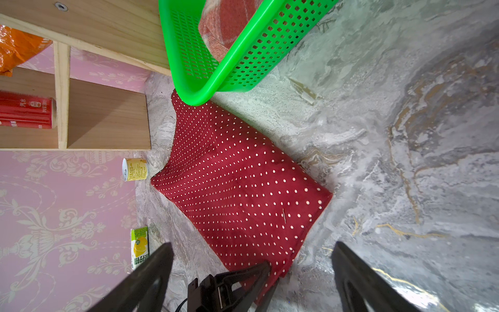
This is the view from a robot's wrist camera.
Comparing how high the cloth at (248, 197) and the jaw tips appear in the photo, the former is higher.
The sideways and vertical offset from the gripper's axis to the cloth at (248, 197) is 3 millimetres left and 84 millimetres down.
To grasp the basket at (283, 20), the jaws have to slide right.
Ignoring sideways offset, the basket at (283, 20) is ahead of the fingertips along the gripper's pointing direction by 138 millimetres.
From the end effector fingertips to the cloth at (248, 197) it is 166 millimetres.
